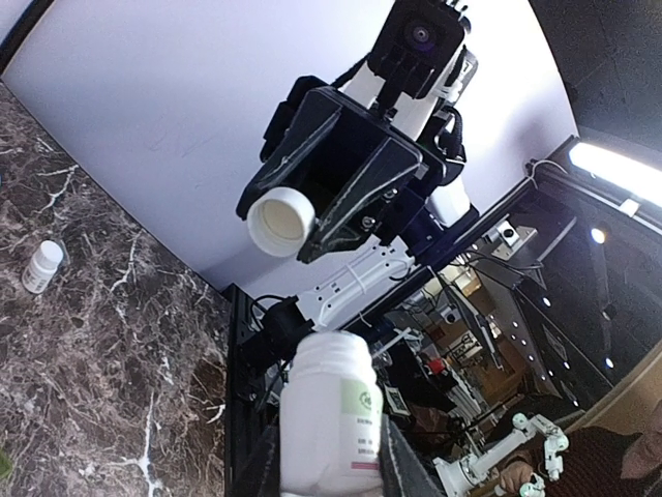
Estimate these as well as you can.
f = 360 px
### The small white cylinder at <281, 216> is staying where it is; to get the white bottle at <39, 271> there, must it go farther from the camera or closer to it? Return JSON.
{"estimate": "closer"}

### The small white cylinder at <281, 216> stays where it is. Does the white bottle at <39, 271> need to be moved left or right to reach it? Return JSON.
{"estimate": "right"}

### Based on the image, is the small white cylinder at <281, 216> less than 3in across? Return JSON.
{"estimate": true}

